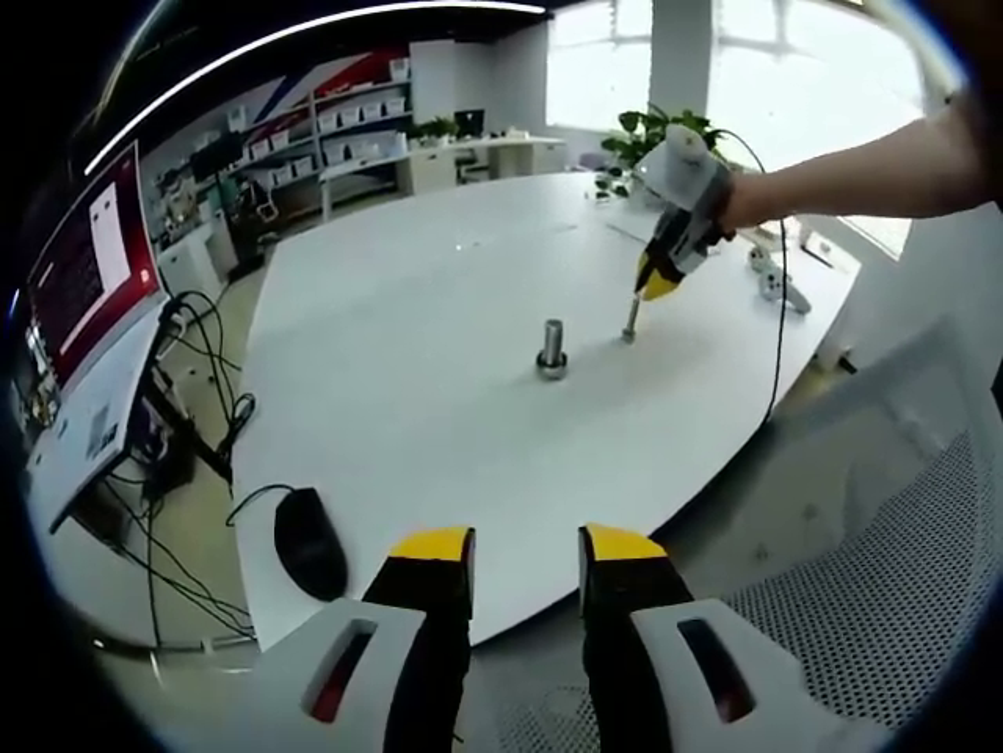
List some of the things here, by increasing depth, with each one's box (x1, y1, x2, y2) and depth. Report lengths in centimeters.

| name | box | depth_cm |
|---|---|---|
| black computer mouse | [274, 488, 348, 601] | 21.4 |
| white desk | [235, 174, 856, 649] | 40.3 |
| white game controller | [748, 246, 812, 315] | 51.6 |
| green potted plant | [596, 104, 722, 198] | 77.0 |
| white desk | [318, 136, 566, 221] | 247.1 |
| computer monitor | [454, 110, 484, 138] | 292.0 |
| white storage bin | [271, 165, 293, 187] | 330.1 |
| white storage bin | [293, 155, 313, 177] | 340.5 |
| white storage bin | [323, 141, 346, 166] | 351.4 |

